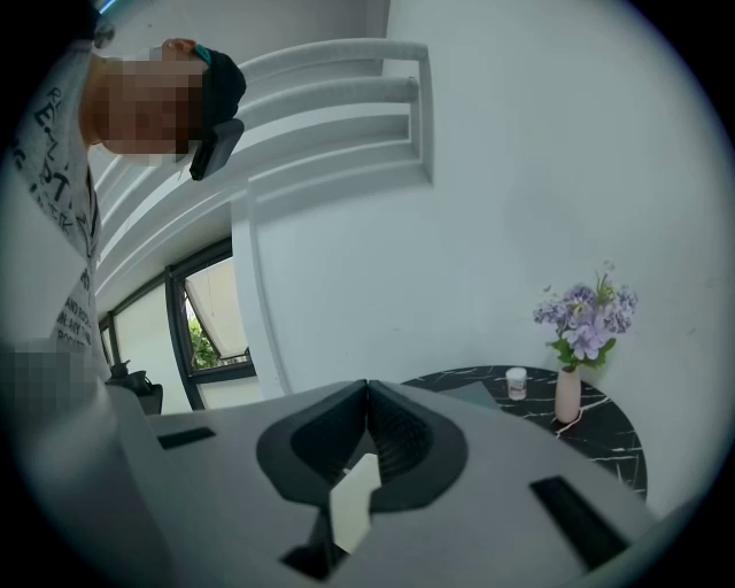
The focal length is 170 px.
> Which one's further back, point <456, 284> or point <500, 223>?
point <456, 284>
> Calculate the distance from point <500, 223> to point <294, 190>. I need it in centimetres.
about 93.3 centimeters
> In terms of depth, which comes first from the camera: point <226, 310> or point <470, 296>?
point <470, 296>
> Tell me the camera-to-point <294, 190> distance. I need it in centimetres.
about 77.7 centimeters
